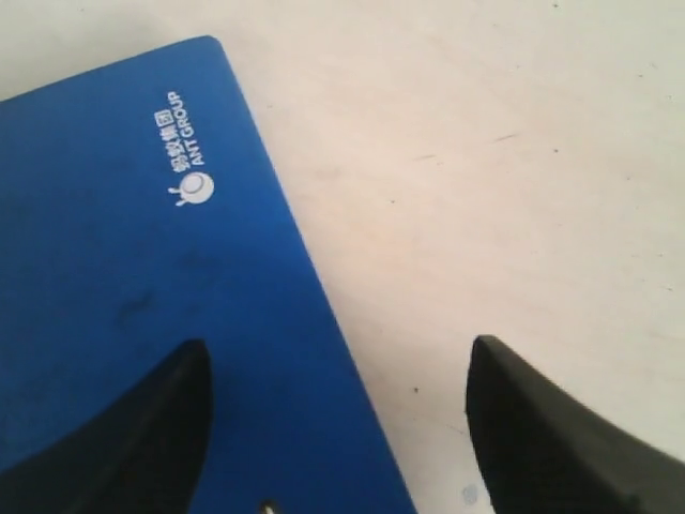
Does the blue cover at [130, 290] lie on the left-hand or right-hand side of the gripper? Answer: Left
Please tell me how far I should go up or down in the end effector's frame to center on the blue cover at [130, 290]. Roughly is fine. Answer: 16 mm up
What advance is still needed to bring the fingertips level with the blue cover at [130, 290]? Roughly is fine. Answer: 15 mm
